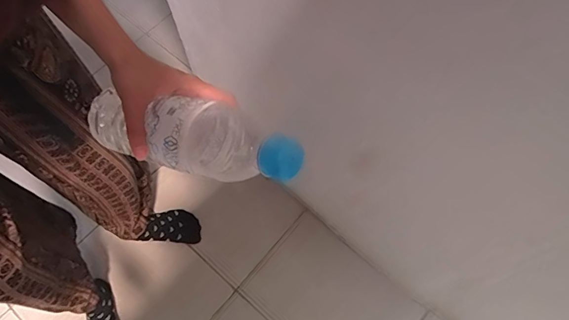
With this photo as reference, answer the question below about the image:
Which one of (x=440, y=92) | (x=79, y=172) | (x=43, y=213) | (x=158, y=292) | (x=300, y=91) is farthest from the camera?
(x=158, y=292)

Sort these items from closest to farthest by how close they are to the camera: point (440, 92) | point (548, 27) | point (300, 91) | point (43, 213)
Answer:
point (548, 27)
point (440, 92)
point (300, 91)
point (43, 213)

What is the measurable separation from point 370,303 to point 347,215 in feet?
0.89

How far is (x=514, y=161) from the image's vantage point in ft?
1.33

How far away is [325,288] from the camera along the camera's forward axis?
1.01 meters

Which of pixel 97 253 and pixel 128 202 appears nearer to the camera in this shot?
pixel 128 202

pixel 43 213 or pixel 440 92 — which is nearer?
pixel 440 92

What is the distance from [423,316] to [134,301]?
70.9 centimetres

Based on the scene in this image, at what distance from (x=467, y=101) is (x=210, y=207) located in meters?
0.80

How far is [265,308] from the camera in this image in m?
0.99

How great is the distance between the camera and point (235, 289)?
3.295ft

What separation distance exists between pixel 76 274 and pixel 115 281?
202 mm

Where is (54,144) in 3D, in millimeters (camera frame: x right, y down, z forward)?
(-326, -21, 555)

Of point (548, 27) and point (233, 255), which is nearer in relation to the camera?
point (548, 27)

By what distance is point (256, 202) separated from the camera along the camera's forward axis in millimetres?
1084

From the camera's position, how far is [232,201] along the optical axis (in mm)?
1080

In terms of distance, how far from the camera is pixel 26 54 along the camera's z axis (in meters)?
0.46

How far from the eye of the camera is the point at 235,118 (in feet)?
1.10

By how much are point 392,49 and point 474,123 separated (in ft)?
0.38

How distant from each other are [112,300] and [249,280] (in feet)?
1.09

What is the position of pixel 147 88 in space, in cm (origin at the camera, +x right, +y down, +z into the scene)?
(-11.8, -6.2, 33.9)

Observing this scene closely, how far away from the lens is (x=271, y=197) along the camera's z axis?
1.09 metres

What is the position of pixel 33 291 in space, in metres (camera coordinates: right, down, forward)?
(-0.403, 0.212, 0.632)
